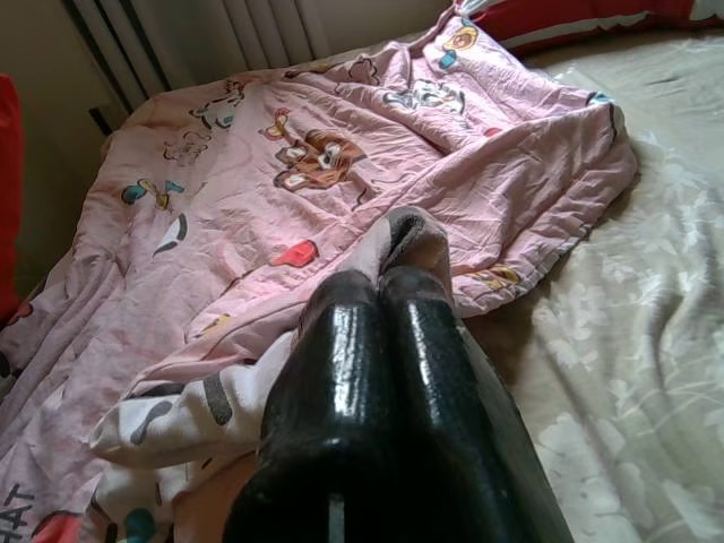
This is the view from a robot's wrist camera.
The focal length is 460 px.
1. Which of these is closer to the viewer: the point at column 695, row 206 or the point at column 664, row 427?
the point at column 664, row 427
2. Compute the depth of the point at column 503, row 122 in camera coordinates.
approx. 76.2 centimeters
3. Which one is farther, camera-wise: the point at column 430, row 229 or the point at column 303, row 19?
the point at column 303, row 19
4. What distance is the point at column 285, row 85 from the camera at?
approx. 110.5 centimeters
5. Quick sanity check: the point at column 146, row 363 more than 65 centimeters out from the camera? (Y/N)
N
